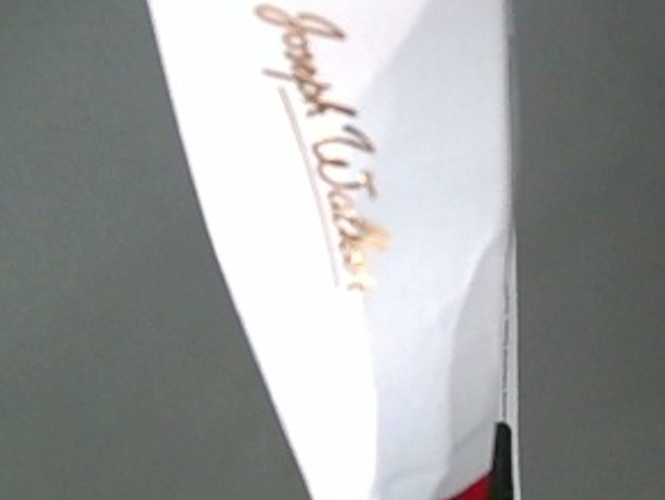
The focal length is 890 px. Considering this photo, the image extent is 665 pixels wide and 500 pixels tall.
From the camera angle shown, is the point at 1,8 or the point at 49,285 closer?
the point at 1,8

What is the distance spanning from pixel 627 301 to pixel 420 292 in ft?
1.456

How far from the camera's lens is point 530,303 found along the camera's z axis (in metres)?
0.513

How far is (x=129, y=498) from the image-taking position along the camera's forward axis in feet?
1.979

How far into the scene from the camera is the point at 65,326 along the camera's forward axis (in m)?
0.575

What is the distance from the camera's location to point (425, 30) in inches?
3.26

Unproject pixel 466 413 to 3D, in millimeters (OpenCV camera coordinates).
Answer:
(14, 17, 94)

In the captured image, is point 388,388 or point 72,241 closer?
point 388,388

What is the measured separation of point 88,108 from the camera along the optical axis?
1.741 feet

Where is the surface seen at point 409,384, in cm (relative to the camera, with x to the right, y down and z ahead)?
(0.8, 1.4, 9.2)

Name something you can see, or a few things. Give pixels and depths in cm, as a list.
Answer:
- box (333, 108): 8.4 cm

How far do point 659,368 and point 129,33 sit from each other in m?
0.360

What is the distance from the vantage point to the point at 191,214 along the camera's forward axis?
1.768 feet

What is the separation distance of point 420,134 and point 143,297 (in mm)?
490

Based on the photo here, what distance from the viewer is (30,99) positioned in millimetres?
536

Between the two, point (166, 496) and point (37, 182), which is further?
point (166, 496)

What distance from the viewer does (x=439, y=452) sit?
0.094 m

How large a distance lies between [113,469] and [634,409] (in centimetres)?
32.5
